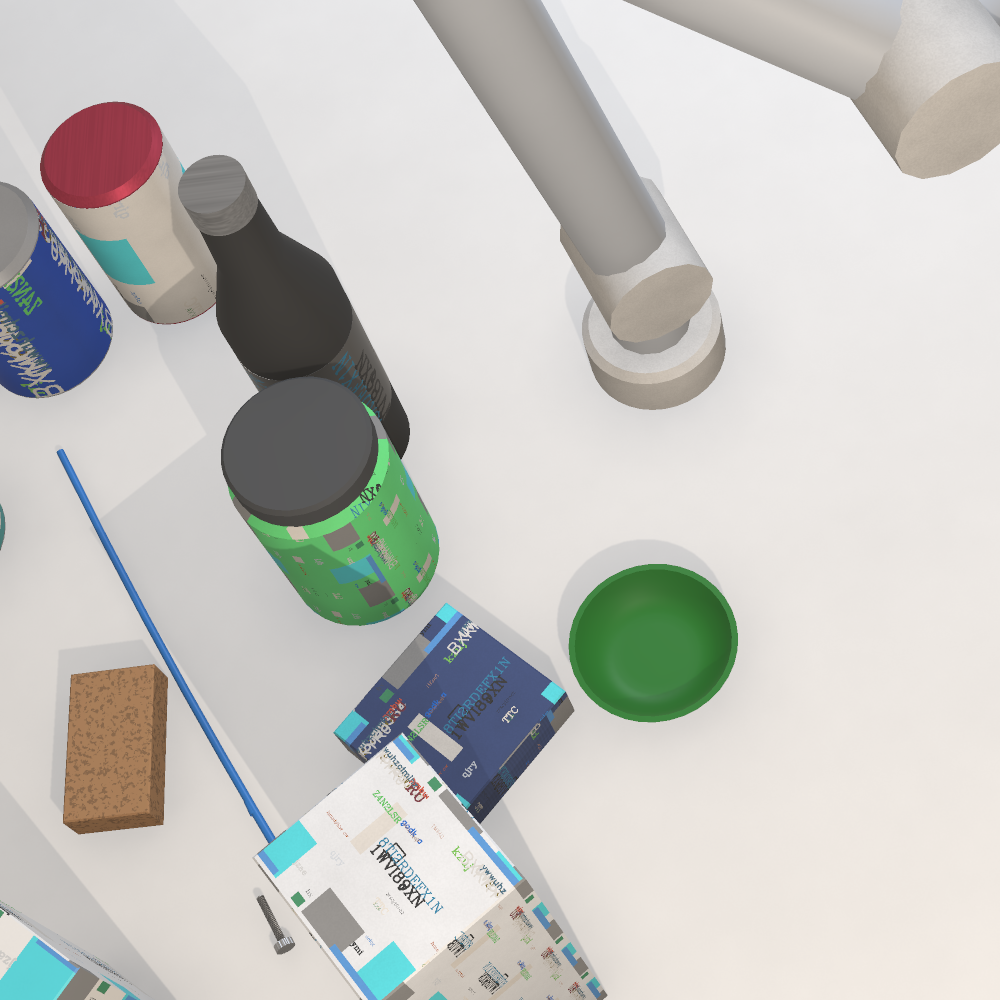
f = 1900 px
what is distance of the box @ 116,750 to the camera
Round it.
0.93 metres
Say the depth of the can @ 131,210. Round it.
0.97 metres
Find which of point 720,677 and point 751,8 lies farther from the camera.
point 720,677
